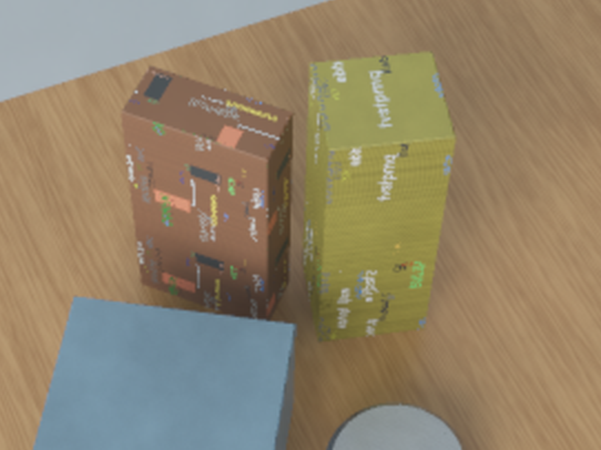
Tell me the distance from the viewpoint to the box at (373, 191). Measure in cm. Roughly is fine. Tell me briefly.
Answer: Roughly 83 cm.
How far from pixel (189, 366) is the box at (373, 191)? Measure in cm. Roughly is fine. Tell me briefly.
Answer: Somewhere around 14 cm.
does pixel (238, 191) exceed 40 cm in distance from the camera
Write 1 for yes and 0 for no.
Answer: 1
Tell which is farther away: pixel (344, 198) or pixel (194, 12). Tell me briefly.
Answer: Farther: pixel (194, 12)
